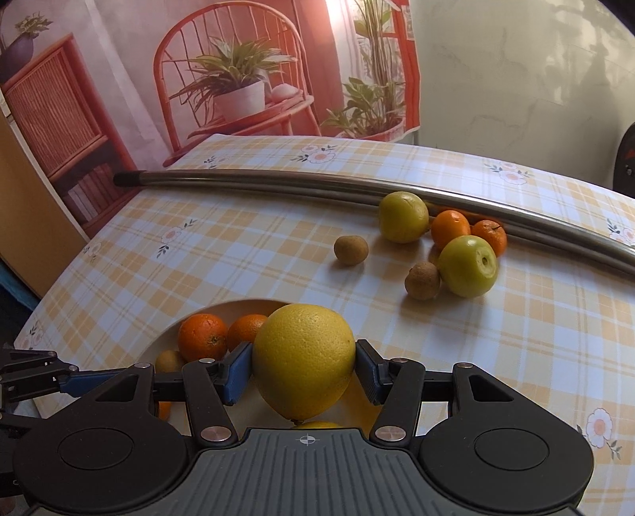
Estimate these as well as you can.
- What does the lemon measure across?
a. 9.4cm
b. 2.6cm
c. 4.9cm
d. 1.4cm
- c. 4.9cm
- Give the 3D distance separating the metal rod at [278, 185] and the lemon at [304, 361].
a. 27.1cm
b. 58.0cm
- a. 27.1cm
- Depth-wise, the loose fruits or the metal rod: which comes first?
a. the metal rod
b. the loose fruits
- b. the loose fruits
